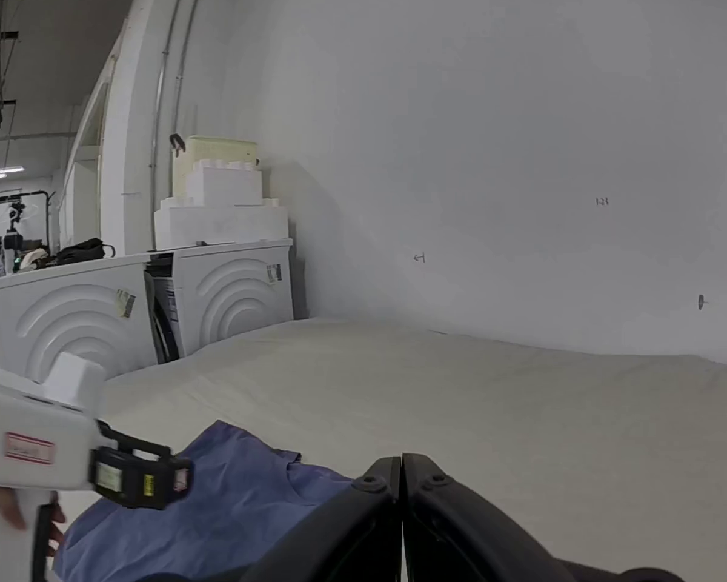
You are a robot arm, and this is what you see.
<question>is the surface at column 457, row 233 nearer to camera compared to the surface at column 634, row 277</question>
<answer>No</answer>
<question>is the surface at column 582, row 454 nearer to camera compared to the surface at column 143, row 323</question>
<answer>Yes</answer>
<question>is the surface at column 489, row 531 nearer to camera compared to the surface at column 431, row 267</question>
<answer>Yes</answer>
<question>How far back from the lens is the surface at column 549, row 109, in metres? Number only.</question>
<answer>0.895</answer>
